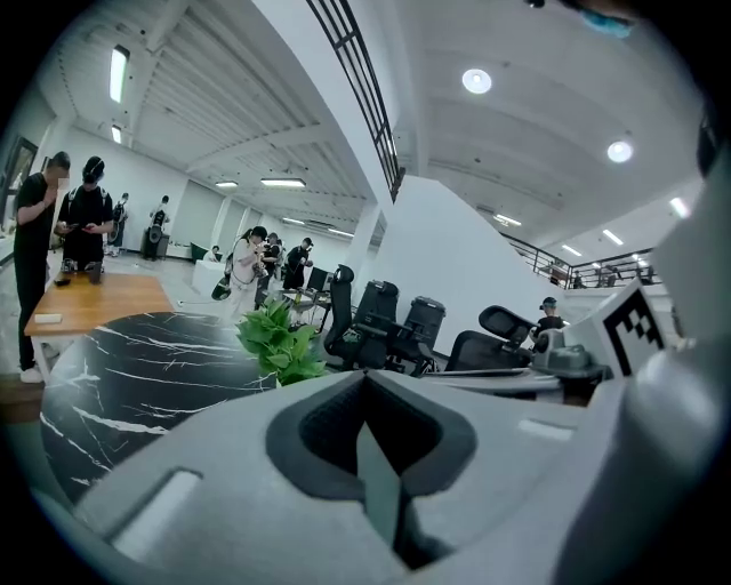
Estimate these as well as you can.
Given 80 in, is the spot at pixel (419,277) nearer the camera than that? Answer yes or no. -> no
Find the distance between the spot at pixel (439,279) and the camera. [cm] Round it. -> 342 cm
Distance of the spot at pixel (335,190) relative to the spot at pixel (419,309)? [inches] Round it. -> 116 in
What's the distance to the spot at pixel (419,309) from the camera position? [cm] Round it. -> 276 cm
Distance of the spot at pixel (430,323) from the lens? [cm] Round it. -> 268 cm
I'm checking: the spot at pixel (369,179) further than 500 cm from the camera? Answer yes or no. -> no
